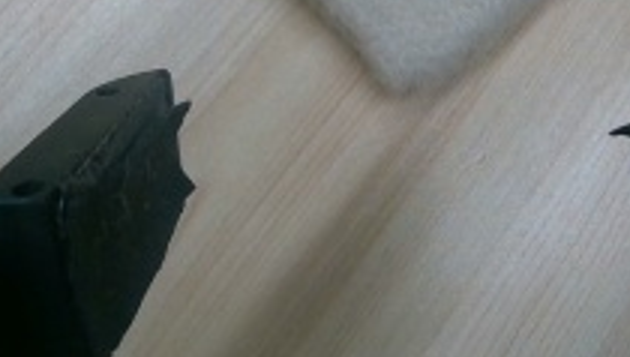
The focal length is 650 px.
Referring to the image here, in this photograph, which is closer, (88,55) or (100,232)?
(100,232)

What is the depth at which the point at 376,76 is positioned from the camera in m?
0.17

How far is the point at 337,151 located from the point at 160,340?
0.199ft

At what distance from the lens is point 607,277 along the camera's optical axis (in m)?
0.16

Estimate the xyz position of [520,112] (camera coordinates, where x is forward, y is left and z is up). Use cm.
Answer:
(16.8, -5.5, 1.7)

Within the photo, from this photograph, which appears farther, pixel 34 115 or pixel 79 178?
pixel 34 115

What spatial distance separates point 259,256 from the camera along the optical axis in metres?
0.16

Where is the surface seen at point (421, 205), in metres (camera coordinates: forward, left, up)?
(0.164, -0.027, -0.007)

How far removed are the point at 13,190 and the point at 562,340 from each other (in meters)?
0.13

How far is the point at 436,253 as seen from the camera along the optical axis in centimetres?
16.3

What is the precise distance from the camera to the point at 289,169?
0.536 ft

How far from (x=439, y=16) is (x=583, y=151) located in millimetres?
54

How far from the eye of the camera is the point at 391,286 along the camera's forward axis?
16.1 cm

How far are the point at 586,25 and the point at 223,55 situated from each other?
0.10 meters

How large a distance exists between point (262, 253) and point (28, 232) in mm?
90

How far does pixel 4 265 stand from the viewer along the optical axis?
0.07 meters

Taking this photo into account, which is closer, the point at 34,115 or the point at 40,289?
the point at 40,289

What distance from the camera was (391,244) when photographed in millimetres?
162

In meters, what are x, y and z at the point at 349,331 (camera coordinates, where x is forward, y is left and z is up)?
(0.159, -0.009, -0.036)

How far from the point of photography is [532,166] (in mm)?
166
